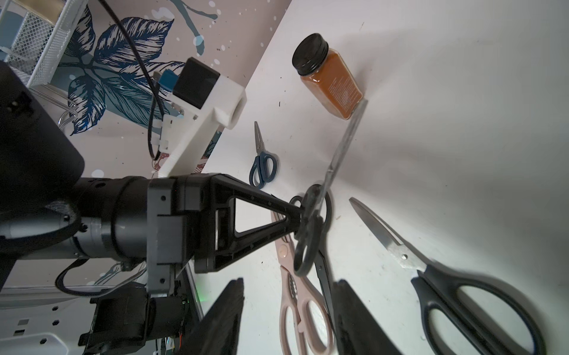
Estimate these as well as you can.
Question: Give the depth of the pale pink shears near (295, 295) relative to the camera. I need it in centimeters. No need to be exact. Digits only.
Answer: 25

Question: Can you tell how far the amber spice jar near (332, 77) is from the camera in centimeters? No need to be exact. Digits only.
Answer: 23

Question: Which is further into the scene, the surface at (288, 78) or the surface at (376, 147)?
Answer: surface at (288, 78)

Question: How far from the camera would you say the surface at (436, 44) is in centimeters? No need to be exact. Digits only.
Answer: 24

Question: How far does the surface at (355, 104) lie from the point of view of this shot in centimeters? No need to be exact. Digits only.
Answer: 27

Question: Could you work out the distance between the amber spice jar near (332, 77) and the pale pink shears near (295, 295) in centimeters? No need to be exact. Digits only.
Answer: 25

Question: Given the surface at (357, 142) and the surface at (51, 88), return the one closer to the camera.
Answer: surface at (357, 142)

Question: Compute the depth of the surface at (260, 71) in camera coordinates. I need it in centimeters. No need to be exact. Digits only.
Answer: 52

